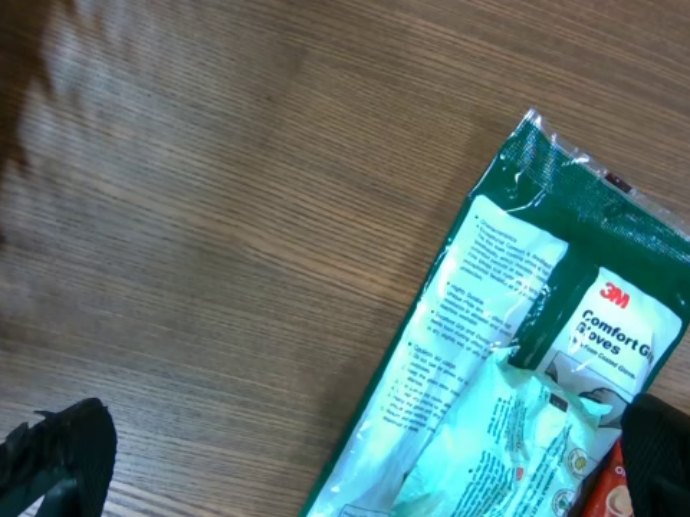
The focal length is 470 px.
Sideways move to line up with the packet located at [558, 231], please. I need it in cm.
8.8 centimeters right.
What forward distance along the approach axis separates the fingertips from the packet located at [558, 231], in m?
0.140 meters.
